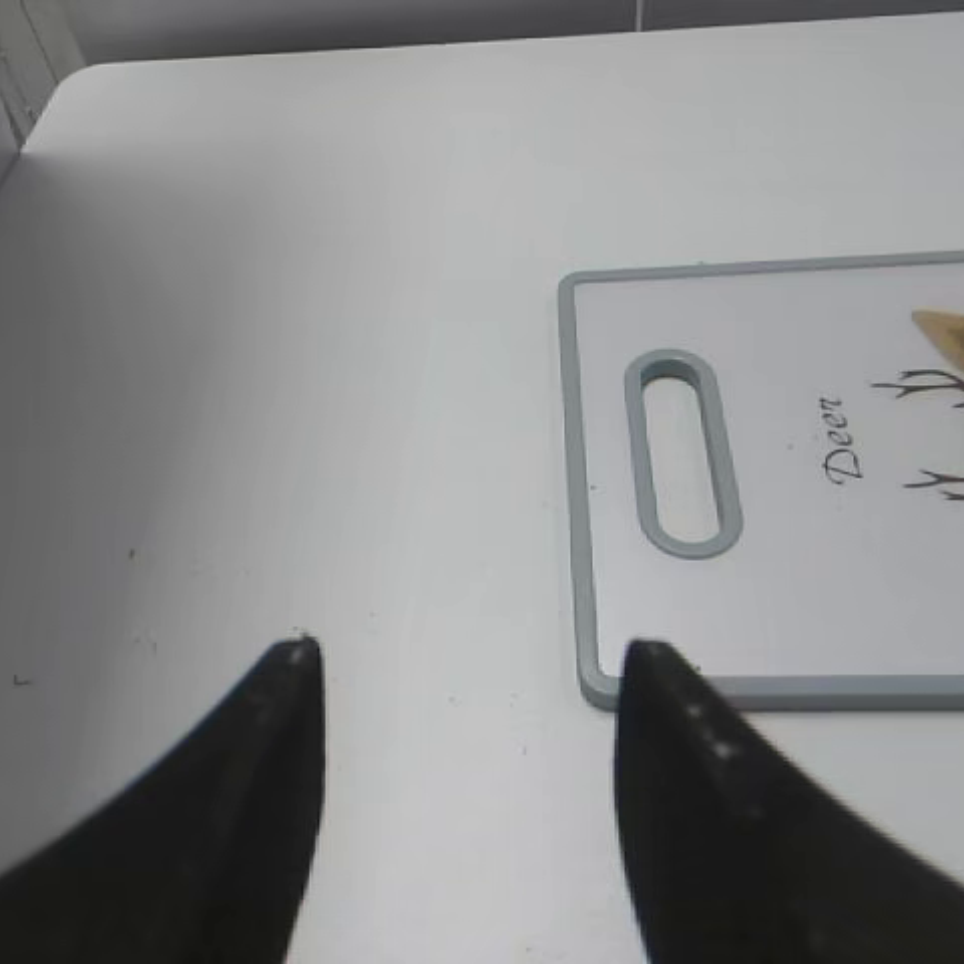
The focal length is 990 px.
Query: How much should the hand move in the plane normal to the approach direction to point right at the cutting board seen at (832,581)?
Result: 5.4 inches to the right, 4.0 inches down
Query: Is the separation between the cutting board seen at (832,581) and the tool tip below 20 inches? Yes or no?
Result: yes
